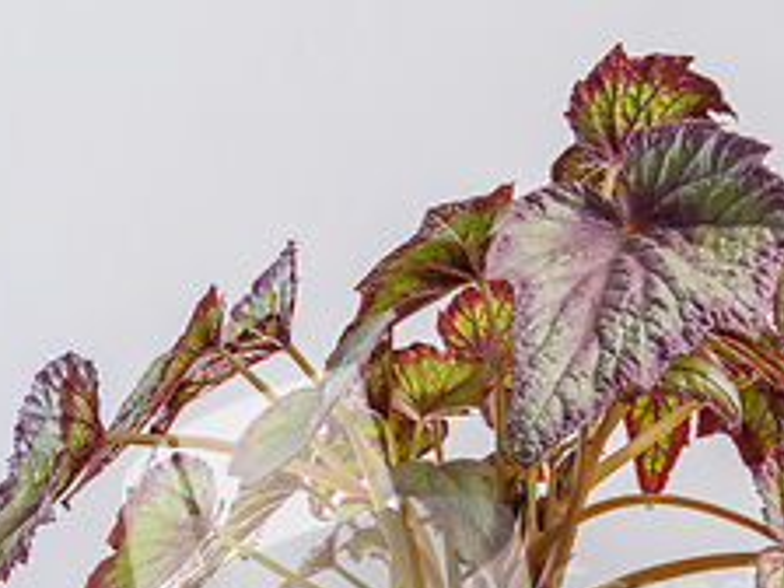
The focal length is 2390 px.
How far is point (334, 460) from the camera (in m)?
0.858
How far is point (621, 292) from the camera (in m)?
0.738
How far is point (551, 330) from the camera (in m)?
0.725
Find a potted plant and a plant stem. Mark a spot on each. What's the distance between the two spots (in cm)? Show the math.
Potted plant: at (481, 533), depth ≈ 80.0 cm
Plant stem: at (229, 449), depth ≈ 84.2 cm
Offset in the image plane ≈ 9.5 cm
Depth offset = 84.2 − 80.0 = 4.2 cm
Distance = √(offset in the image plane² + depth offset²) = √(9.5² + 4.2²) = 10.4 cm
